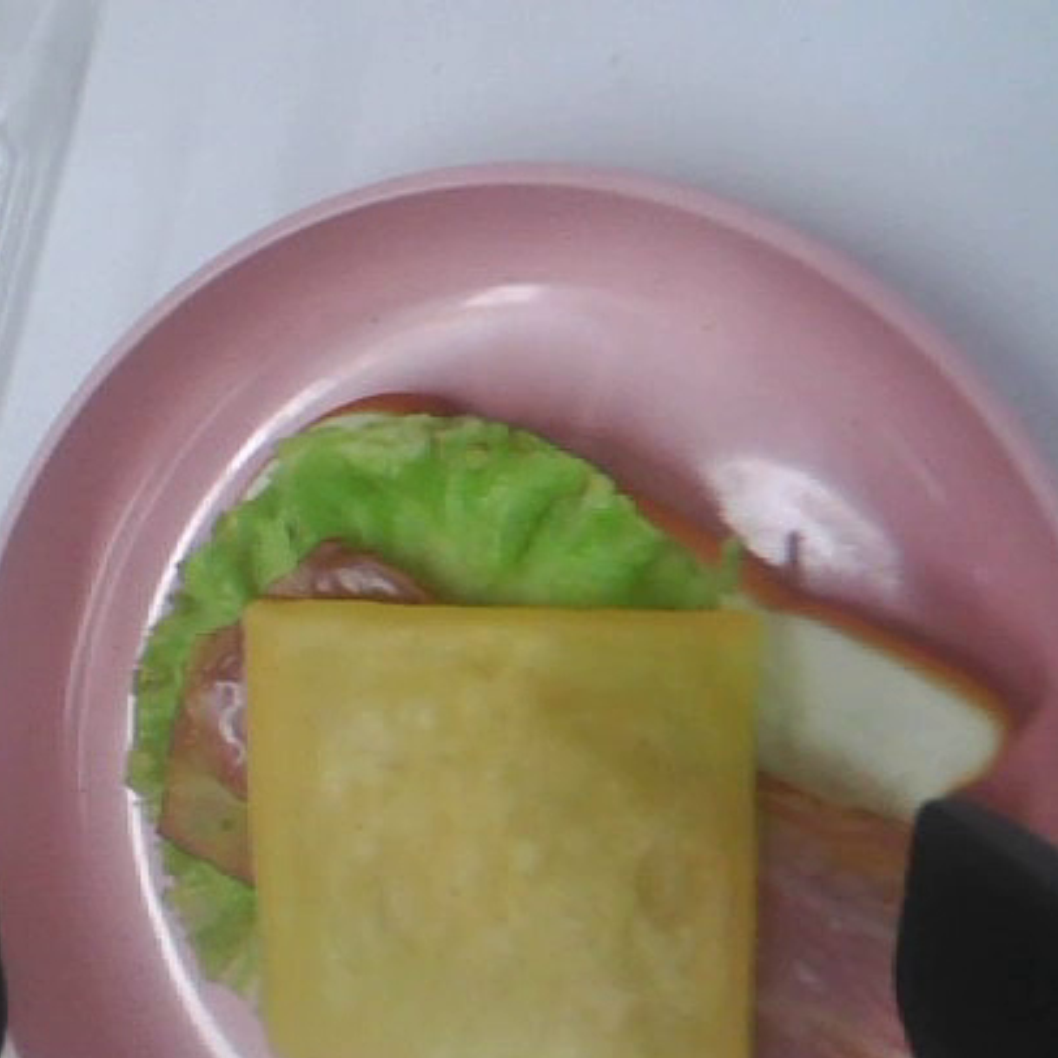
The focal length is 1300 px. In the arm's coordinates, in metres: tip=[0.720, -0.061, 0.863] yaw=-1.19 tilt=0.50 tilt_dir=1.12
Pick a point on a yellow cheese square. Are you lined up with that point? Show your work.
Yellow cheese square: pixel (504, 796)
Where the gripper would land: (604, 786)
Gap right in the picture: about -0.017 m
Gap up in the picture: about -0.003 m
Picture right, in the arm's axes = (cos(yaw), sin(yaw)) = (cos(-1.19), sin(-1.19)) = (0.372, -0.928)
Picture up, in the arm's axes = (-sin(yaw), cos(yaw)) = (0.928, 0.372)
Move = gap right * picture right + gap up * picture up = -0.017 * (0.372, -0.928) + (-0.003) * (0.928, 0.372) = (-0.009, 0.015) m
Goal = tip + move = (0.720, -0.061) + (-0.009, 0.015) = (0.711, -0.046) m
Distance to move = sqrt((-0.009)^2 + 0.015^2) = 0.017 m
Lined up (within 0.02 m)? 0.017 < 0.02, so yes
